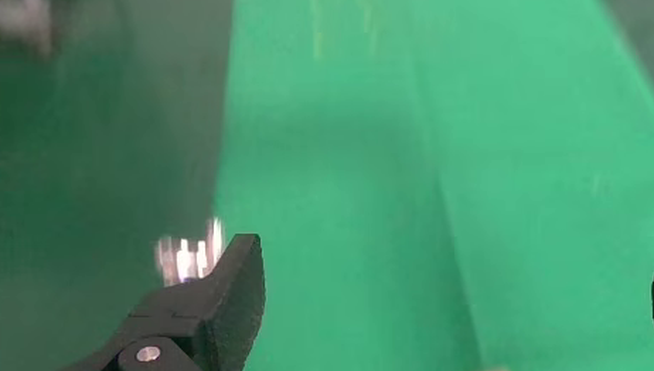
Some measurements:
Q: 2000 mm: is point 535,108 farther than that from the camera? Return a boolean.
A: false
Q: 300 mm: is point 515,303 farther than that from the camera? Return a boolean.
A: true
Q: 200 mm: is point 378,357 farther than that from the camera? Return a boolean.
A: true
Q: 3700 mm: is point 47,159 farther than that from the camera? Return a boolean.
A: false
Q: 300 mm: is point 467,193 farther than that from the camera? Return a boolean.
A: true
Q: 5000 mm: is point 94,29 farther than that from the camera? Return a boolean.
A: false
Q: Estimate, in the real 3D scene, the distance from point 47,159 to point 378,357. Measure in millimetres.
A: 1358 mm
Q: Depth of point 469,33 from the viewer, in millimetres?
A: 906 mm
